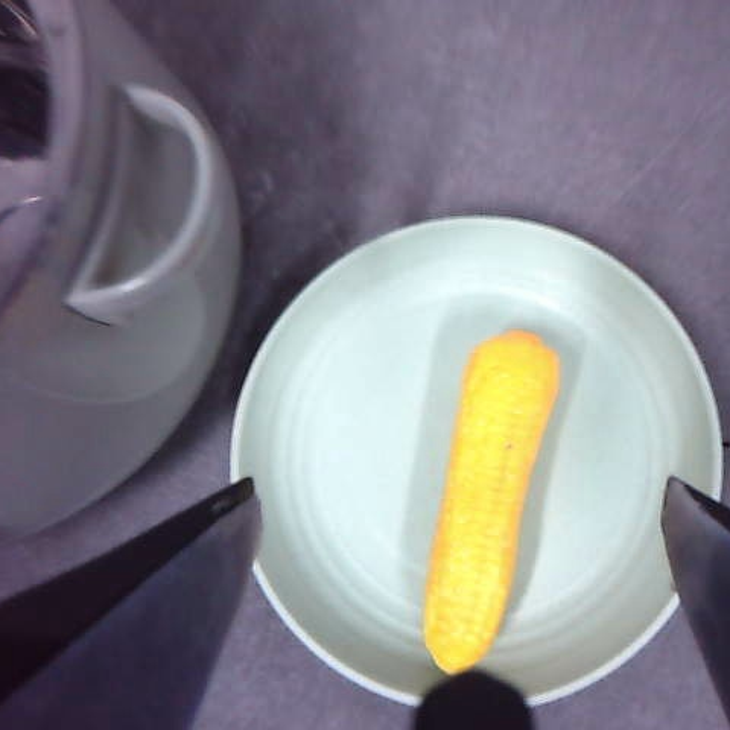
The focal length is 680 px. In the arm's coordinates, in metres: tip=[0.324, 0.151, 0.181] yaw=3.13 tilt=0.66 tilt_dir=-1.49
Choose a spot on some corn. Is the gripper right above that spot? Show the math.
Corn: at (488, 495)
Spot straight below the gripper: (482, 530)
Gap right in the image ≈ 0.003 m
Gap up in the image ≈ 0.014 m
Image right, in the arm's axes = (cos(yaw), sin(yaw)) = (cos(3.13), sin(3.13)) = (-1.000, 0.012)
Image up, in the arm's axes = (-sin(yaw), cos(yaw)) = (-0.012, -1.000)
Move = gap right × image right + gap up × image up = 0.003 × (-1.000, 0.012) + 0.014 × (-0.012, -1.000) = (-0.003, -0.014) m
Target = tip + move = (0.324, 0.151) + (-0.003, -0.014) = (0.321, 0.137) m
Distance to move = √((-0.003)² + (-0.014)²) = 0.014 m
Lined up (within 0.02 m)? 0.014 < 0.02, so yes
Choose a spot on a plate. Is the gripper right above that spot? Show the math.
Plate: at (344, 396)
Spot straight below the gripper: (482, 530)
Gap right in the image ≈ -0.065 m
Gap up in the image ≈ 0.061 m
Image right, in the arm's axes = (cos(yaw), sin(yaw)) = (cos(3.13), sin(3.13)) = (-1.000, 0.012)
Image up, in the arm's axes = (-sin(yaw), cos(yaw)) = (-0.012, -1.000)
Move = gap right × image right + gap up × image up = -0.065 × (-1.000, 0.012) + 0.061 × (-0.012, -1.000) = (0.064, -0.062) m
Target = tip + move = (0.324, 0.151) + (0.064, -0.062) = (0.388, 0.089) m
Distance to move = √(0.064² + (-0.062)²) = 0.089 m
Lined up (within 0.02 m)? 0.089 ≥ 0.02, so no
